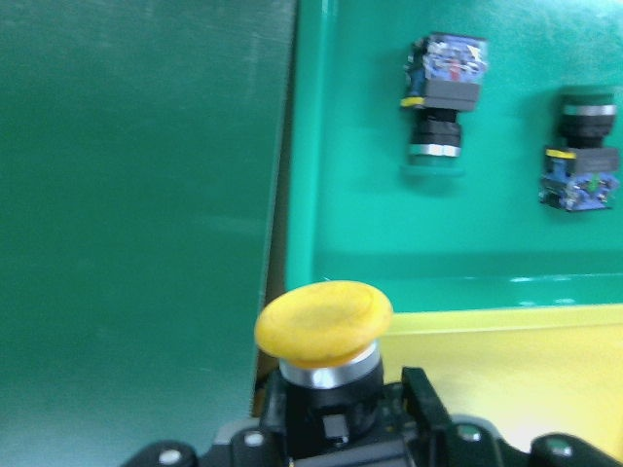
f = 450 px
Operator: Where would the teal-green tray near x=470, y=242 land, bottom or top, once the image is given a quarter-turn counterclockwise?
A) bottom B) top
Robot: B
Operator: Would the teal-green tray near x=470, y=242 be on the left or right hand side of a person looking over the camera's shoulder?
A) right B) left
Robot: A
